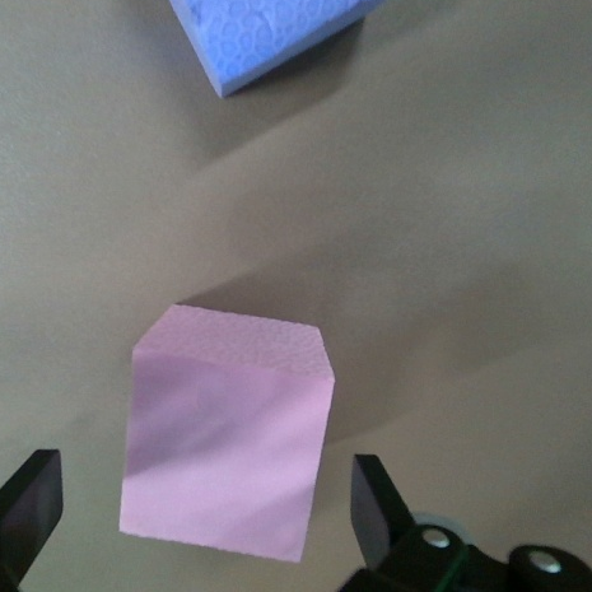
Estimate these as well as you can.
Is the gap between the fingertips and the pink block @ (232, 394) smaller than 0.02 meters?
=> no
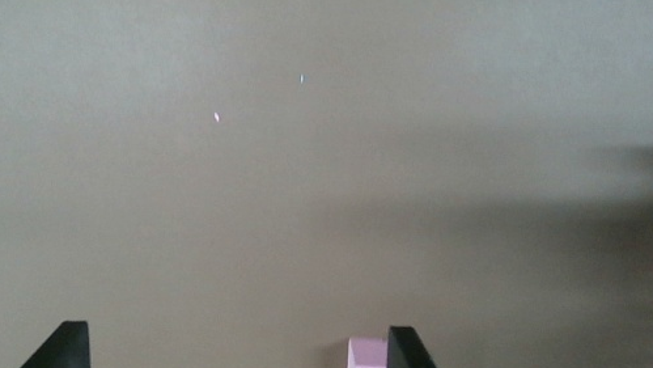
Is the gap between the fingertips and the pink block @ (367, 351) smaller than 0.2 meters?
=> no
